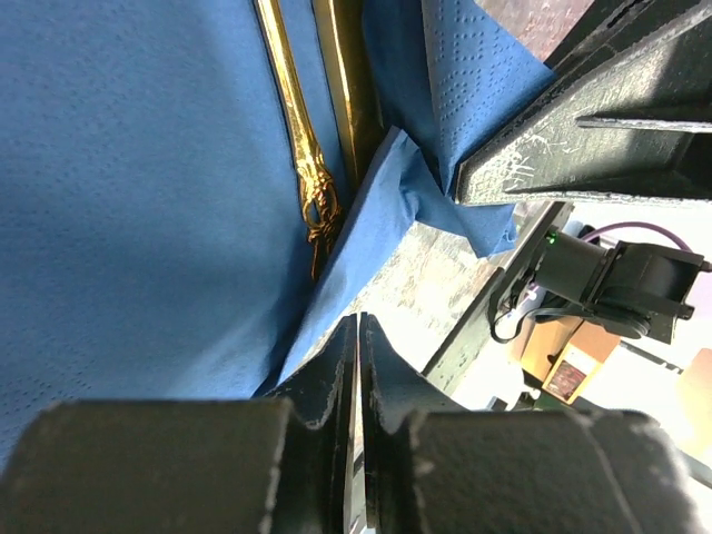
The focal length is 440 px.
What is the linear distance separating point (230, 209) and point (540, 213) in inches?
15.22

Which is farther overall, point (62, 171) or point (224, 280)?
point (224, 280)

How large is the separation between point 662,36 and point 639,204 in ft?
0.154

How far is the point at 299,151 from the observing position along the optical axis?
119mm

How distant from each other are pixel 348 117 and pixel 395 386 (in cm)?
7.8

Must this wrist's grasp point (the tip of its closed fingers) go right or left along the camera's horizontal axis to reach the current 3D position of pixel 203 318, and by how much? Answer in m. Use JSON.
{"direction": "left", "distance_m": 0.042}

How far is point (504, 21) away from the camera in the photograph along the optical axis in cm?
19.0

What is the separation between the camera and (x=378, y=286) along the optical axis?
0.205 metres

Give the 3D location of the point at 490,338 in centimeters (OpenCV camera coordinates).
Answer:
(14.1, 7.7, 48.1)

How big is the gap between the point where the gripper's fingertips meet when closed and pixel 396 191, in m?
0.049

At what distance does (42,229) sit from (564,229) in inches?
23.05

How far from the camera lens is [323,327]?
0.161m

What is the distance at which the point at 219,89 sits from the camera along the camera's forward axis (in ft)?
0.307

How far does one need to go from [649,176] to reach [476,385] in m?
0.469

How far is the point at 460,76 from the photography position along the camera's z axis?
0.327ft

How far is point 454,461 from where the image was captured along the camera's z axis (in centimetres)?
3.2

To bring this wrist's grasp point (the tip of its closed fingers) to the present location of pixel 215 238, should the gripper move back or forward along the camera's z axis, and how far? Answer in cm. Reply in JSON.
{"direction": "back", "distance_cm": 3.8}

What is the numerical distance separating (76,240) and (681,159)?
0.546 ft

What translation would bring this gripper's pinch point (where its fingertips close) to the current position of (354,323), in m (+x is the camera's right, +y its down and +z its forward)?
(-0.001, -0.001, -0.008)

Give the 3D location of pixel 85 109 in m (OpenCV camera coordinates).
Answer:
(-0.048, -0.028, 0.075)

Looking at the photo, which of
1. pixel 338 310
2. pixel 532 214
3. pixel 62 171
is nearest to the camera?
pixel 62 171

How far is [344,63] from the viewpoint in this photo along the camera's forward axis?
0.379ft

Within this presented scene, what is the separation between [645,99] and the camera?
0.383 feet

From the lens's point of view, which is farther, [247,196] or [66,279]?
[247,196]

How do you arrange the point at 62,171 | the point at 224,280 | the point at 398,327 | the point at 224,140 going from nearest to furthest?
1. the point at 62,171
2. the point at 224,140
3. the point at 224,280
4. the point at 398,327

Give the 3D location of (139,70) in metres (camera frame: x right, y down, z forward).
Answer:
(-0.041, -0.036, 0.079)

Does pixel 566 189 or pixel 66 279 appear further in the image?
pixel 566 189
